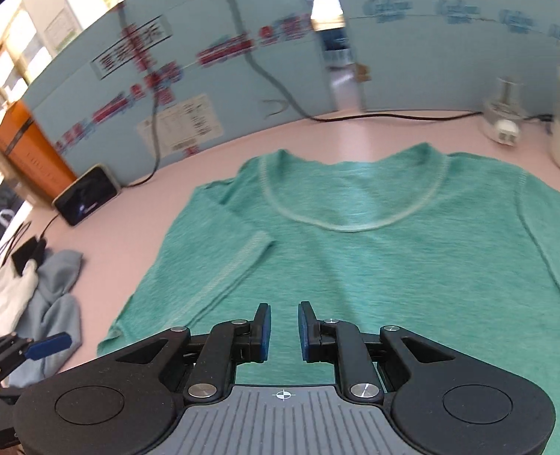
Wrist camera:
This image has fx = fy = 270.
### I need to know: is the spot at pixel (x=473, y=254) nearer the camera than the spot at pixel (x=425, y=140) is? (Y/N)
Y

### I need to know: is the spot at pixel (x=294, y=7) nearer the camera than the spot at pixel (x=252, y=73) is? (Y/N)
Y

### I need to know: is the spot at pixel (x=309, y=148) nearer the camera than the spot at pixel (x=350, y=360) is? (Y/N)
N

### Measure the spot at pixel (x=480, y=279) to the spot at pixel (x=350, y=360), straight line.
167 mm

### the depth at the spot at pixel (x=480, y=279)?
168 mm

